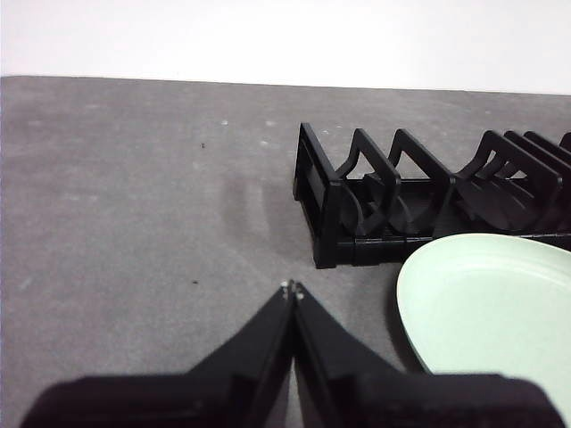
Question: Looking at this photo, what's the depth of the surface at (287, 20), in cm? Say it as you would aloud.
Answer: Seventy-one centimetres.

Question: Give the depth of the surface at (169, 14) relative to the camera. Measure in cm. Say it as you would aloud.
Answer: Sixty-seven centimetres.

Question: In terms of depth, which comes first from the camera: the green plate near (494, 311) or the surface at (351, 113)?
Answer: The green plate near (494, 311).

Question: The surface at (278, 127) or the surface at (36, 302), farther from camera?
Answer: The surface at (278, 127).

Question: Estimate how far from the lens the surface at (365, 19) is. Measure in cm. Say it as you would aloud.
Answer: Seventy-three centimetres.

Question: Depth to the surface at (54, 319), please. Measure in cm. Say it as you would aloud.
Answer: Twenty-six centimetres.

